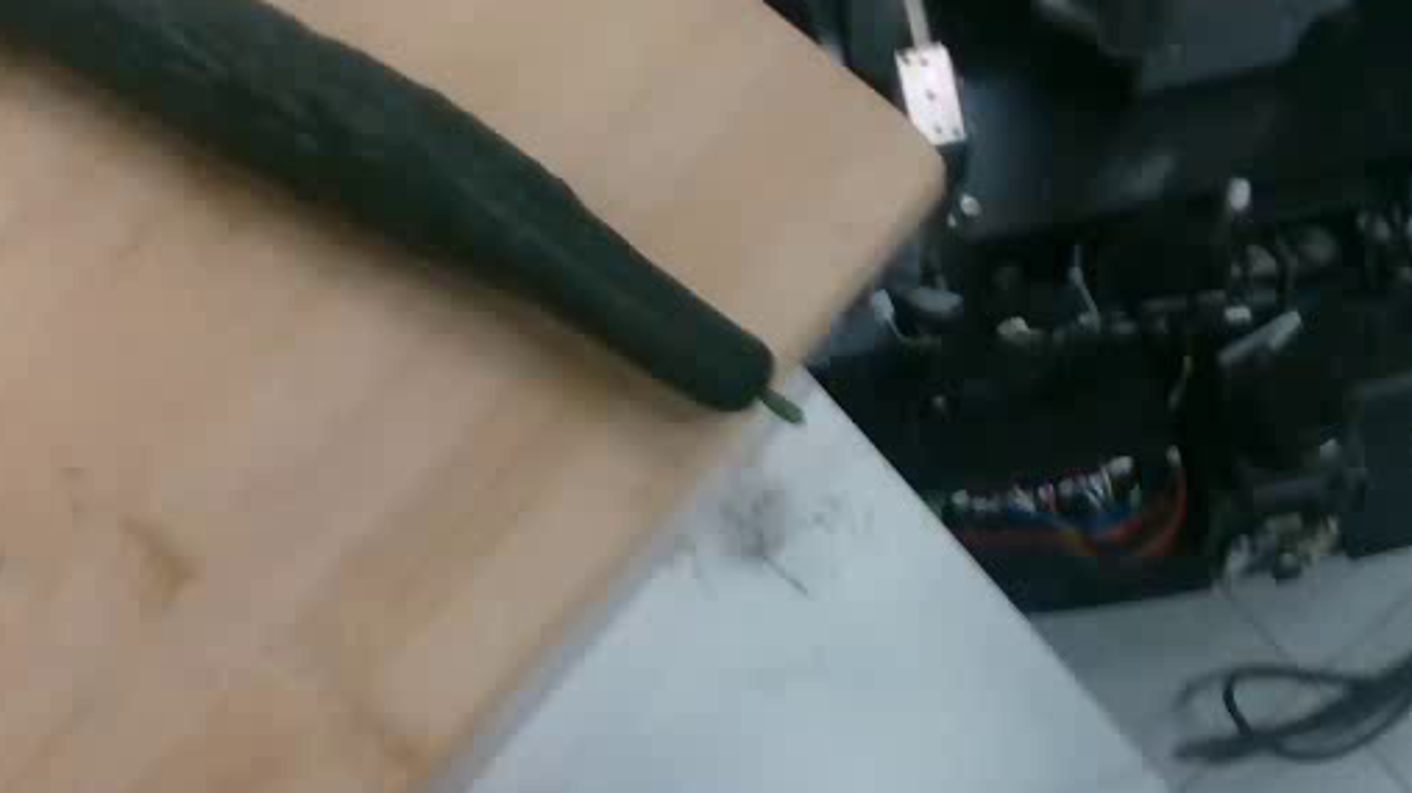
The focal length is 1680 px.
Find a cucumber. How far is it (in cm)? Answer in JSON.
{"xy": [369, 129], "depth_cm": 36.0}
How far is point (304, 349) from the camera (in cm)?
39.1
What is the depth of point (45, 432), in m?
0.39
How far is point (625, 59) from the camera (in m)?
0.40
